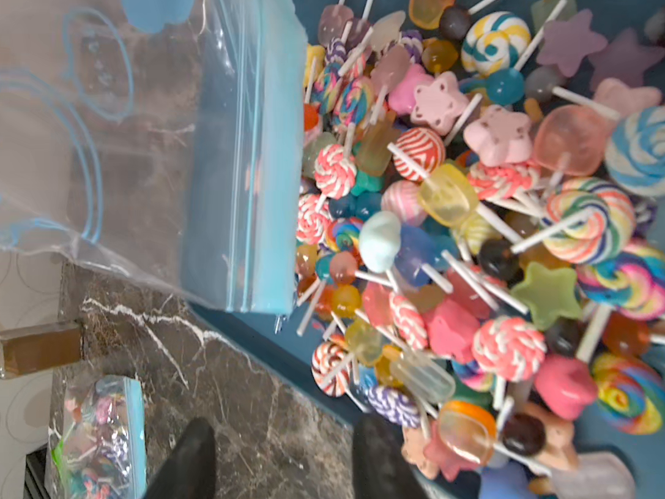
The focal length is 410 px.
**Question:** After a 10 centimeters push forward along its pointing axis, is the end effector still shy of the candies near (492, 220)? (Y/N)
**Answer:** N

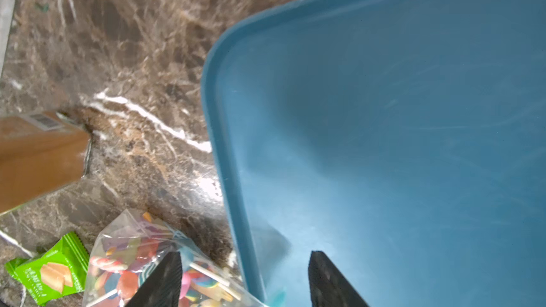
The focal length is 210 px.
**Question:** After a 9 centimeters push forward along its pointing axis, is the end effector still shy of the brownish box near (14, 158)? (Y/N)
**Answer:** N

